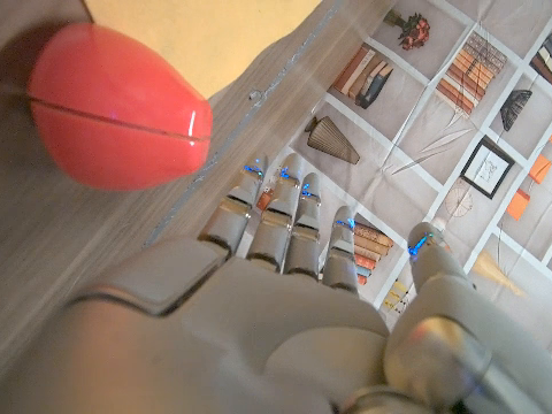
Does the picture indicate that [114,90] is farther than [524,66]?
No

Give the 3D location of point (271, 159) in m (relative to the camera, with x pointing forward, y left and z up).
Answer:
(0.544, 0.004, 0.091)

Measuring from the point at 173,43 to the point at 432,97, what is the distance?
606 mm

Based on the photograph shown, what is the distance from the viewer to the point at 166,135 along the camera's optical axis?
4.36 inches

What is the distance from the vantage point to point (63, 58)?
10.1 centimetres

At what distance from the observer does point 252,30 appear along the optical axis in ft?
0.680

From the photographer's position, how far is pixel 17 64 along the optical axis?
108mm

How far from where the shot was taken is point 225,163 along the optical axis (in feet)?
1.124

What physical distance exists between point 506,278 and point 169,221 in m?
0.717

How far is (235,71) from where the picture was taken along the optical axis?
0.225 m

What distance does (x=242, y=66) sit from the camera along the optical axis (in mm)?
227

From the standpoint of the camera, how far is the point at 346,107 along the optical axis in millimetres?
569

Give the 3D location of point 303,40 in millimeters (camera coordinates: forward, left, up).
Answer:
(298, -33, 176)

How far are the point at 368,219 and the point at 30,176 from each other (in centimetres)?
52.6

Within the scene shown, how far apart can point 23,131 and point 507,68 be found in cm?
84.0

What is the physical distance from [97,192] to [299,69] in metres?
0.274

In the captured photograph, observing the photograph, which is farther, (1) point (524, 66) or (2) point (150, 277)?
(1) point (524, 66)

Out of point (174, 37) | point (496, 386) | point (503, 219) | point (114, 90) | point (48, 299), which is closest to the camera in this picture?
point (496, 386)

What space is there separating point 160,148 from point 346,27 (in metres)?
0.415

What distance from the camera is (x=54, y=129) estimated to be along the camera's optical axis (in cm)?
10.6

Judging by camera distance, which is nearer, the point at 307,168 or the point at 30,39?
the point at 30,39

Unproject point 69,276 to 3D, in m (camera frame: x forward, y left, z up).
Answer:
(0.222, 0.154, -0.050)

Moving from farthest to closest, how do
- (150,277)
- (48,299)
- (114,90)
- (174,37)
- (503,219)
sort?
(503,219), (48,299), (174,37), (114,90), (150,277)
